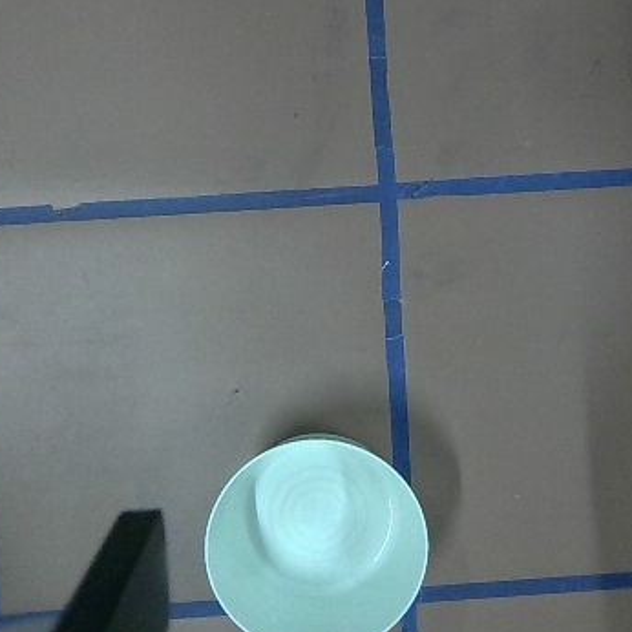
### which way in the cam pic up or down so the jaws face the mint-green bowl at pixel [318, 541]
down

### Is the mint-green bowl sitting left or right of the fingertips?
left

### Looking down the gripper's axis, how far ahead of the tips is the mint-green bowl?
32cm

